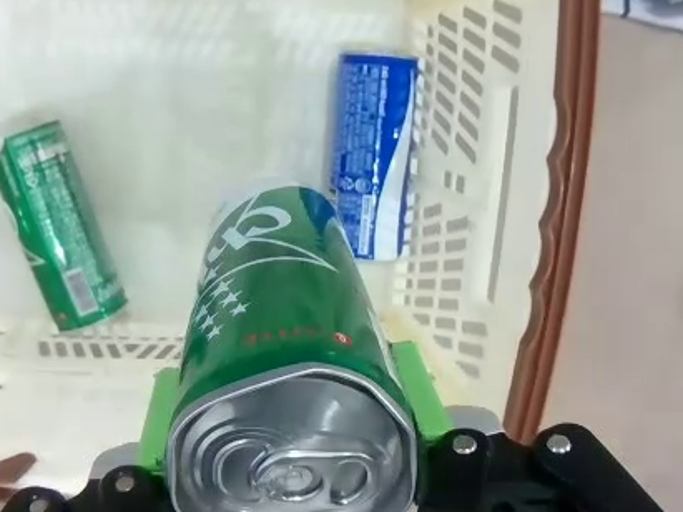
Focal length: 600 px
Input: Need to know if point (597, 132) is further from the camera than point (311, 40).
Output: Yes
Input: Would you say point (191, 123) lies more than 0.2 m from where the camera is?
Output: Yes
Input: How much further from the lens than the held green can seen at (288, 358) is point (496, 253)? A rough figure will do.
Output: 0.19 m
Input: How far does the camera sit from point (301, 60)? A rough figure will do.
Output: 0.39 m
Input: What's the 3D distance the held green can seen at (288, 358) to point (311, 40)? A rough figure will do.
Output: 0.33 m
Input: Need depth of point (173, 54) from the camera. A rough figure will do.
Output: 0.37 m
Input: What is the depth value of point (283, 487)? A rough figure will do.
Output: 0.11 m
Input: What's the length of the vector from point (173, 54) to point (191, 123)? A rough figure will do.
Output: 0.05 m
